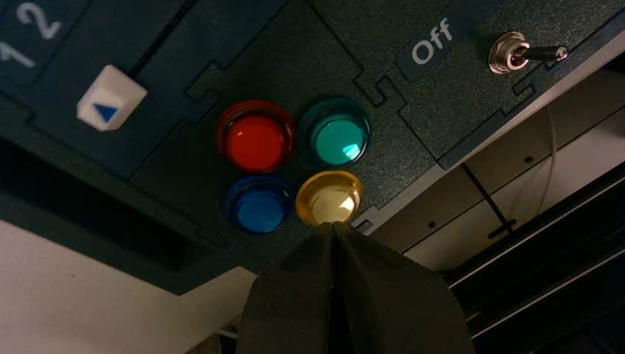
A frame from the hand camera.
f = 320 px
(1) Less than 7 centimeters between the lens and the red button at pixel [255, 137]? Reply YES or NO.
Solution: NO
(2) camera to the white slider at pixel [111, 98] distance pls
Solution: 10.0 centimeters
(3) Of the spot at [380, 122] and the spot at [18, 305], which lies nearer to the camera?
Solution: the spot at [380, 122]
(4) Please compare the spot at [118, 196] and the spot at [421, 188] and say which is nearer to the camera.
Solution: the spot at [118, 196]
